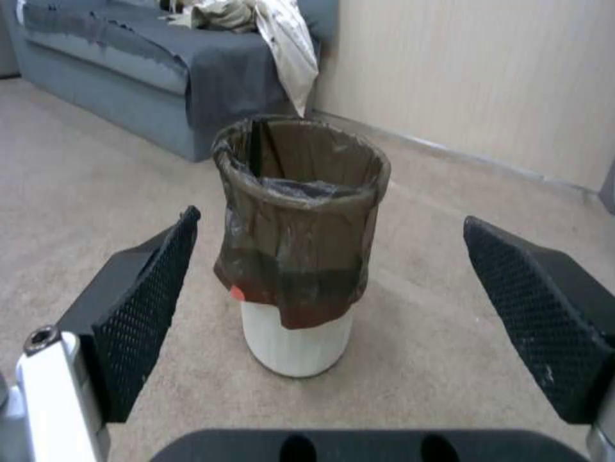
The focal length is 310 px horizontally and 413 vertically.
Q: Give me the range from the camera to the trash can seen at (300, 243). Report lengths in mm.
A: Depth: 369 mm.
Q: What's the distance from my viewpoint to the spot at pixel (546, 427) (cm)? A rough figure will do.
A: About 47 cm from the camera.
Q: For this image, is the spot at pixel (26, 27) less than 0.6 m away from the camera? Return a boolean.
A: False
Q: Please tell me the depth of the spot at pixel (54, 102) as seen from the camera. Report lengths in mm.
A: The camera is 1364 mm from the spot at pixel (54, 102).
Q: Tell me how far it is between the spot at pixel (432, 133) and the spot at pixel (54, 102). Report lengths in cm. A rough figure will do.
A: About 167 cm apart.
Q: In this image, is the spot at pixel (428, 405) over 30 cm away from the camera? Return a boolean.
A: True
